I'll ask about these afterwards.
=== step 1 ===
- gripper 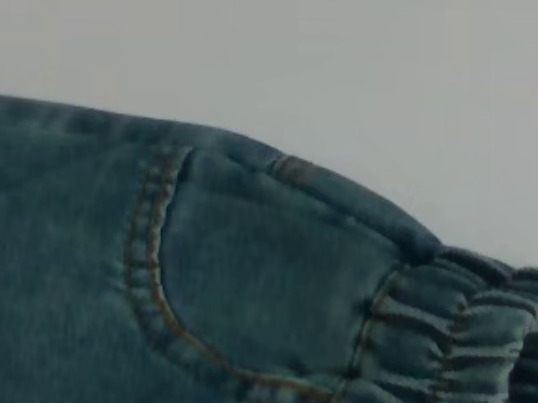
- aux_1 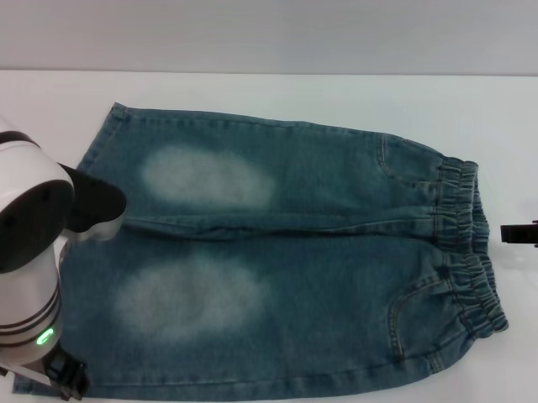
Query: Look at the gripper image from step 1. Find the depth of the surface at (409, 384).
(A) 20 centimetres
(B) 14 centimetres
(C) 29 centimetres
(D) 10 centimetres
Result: (C) 29 centimetres
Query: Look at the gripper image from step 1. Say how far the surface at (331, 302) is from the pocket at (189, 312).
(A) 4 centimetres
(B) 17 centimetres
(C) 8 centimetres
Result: (A) 4 centimetres
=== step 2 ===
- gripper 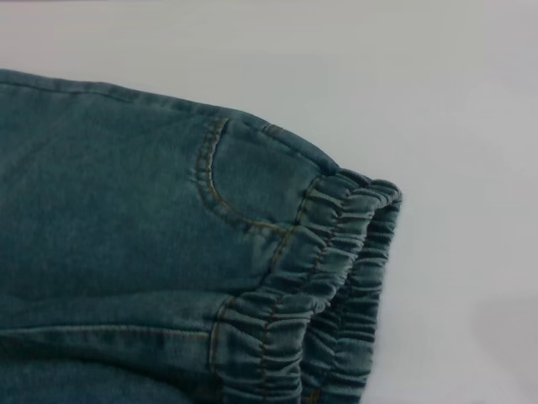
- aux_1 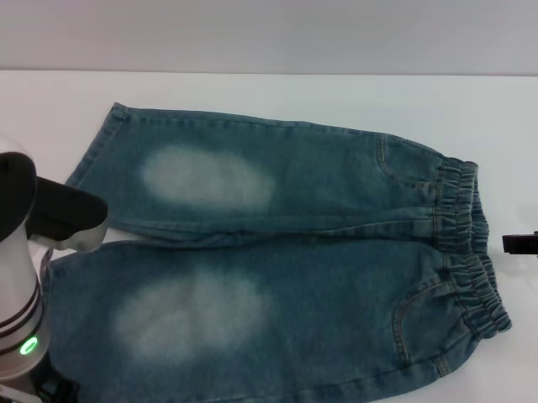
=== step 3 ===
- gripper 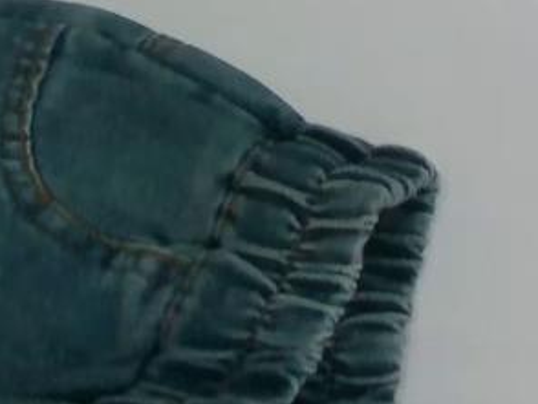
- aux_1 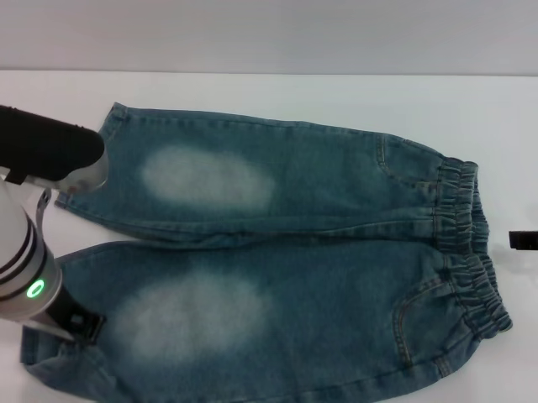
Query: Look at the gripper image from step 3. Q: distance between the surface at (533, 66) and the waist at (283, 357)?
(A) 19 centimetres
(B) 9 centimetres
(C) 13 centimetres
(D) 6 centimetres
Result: (C) 13 centimetres
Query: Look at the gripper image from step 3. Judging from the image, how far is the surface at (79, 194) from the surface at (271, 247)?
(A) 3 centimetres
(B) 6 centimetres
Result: (B) 6 centimetres
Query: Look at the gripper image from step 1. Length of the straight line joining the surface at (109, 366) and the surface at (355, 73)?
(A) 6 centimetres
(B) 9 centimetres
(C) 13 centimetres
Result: (C) 13 centimetres
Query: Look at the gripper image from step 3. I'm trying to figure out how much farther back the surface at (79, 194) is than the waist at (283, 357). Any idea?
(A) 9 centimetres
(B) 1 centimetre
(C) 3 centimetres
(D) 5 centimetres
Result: (D) 5 centimetres
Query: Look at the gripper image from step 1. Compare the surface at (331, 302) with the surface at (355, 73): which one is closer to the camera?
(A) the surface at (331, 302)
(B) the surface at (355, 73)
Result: (A) the surface at (331, 302)
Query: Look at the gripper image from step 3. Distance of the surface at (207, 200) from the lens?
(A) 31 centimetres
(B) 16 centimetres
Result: (A) 31 centimetres
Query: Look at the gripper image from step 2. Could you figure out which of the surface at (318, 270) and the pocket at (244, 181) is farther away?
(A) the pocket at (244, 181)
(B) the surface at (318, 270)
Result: (A) the pocket at (244, 181)
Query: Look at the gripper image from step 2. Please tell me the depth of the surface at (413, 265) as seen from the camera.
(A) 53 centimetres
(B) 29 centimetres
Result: (B) 29 centimetres
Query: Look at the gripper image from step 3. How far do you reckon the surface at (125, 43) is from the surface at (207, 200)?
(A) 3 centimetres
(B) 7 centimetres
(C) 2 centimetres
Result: (B) 7 centimetres
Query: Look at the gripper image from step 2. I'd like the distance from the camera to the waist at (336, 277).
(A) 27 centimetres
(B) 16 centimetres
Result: (A) 27 centimetres
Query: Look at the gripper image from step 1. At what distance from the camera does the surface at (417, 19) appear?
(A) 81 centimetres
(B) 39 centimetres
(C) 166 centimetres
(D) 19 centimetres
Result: (B) 39 centimetres
